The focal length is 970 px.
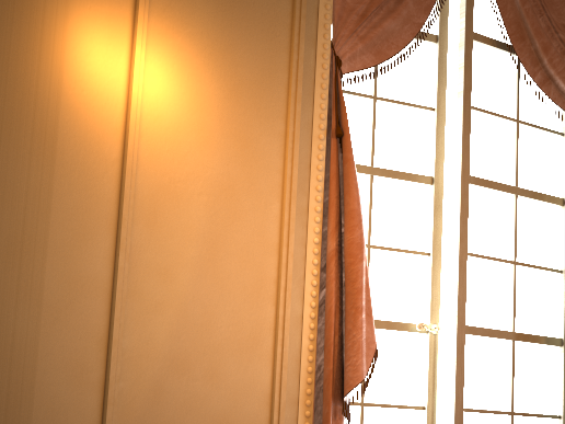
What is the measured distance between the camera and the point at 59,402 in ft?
9.05

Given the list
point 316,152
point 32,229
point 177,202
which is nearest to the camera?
point 32,229

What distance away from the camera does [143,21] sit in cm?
316

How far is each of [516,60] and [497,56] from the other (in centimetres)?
11

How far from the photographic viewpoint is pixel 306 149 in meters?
3.56

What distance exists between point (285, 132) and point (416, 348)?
1.06 m

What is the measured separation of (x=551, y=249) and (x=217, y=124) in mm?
1690

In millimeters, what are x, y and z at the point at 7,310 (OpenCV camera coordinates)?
(-752, 270, 2664)

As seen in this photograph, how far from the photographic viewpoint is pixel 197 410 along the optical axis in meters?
3.11

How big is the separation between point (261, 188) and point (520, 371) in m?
1.42

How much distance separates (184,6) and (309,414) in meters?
1.45

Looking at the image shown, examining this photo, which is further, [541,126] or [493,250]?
[541,126]

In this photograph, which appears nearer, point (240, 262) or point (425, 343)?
point (240, 262)

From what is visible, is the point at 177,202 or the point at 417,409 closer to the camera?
the point at 177,202

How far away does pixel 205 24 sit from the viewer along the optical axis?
3362 mm

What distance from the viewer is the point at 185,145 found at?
10.6 feet

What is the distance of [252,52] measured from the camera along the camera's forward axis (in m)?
3.48

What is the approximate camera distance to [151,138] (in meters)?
3.14

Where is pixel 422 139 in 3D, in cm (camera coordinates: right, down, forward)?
(58, -30, 408)

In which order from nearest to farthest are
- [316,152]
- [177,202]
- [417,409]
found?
[177,202]
[316,152]
[417,409]

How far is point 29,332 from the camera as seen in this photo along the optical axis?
271 cm

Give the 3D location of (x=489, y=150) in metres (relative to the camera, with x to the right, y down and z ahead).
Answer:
(0.87, -0.26, 4.09)

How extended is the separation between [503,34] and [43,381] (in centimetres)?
255
